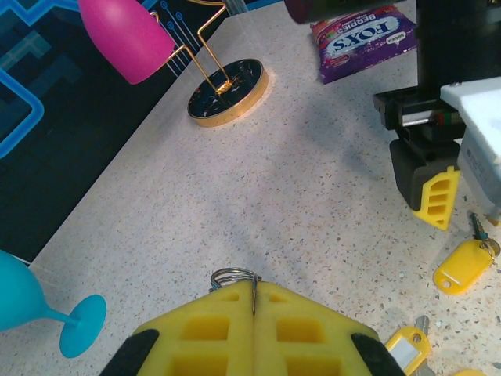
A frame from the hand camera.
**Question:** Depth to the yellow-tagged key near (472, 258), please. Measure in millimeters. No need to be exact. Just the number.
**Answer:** 223

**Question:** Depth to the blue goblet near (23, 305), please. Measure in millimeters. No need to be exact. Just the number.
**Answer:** 306

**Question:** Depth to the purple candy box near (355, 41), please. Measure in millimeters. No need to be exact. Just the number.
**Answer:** 418

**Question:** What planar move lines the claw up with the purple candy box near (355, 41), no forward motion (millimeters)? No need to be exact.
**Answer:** right 137, then up 63

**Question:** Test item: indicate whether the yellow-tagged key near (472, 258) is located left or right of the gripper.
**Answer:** right

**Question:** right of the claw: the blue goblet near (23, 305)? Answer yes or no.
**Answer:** no

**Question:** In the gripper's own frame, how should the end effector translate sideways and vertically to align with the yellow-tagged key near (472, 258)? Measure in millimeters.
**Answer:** right 161, then down 75

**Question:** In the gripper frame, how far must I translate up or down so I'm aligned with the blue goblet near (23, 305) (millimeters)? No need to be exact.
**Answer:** down 172

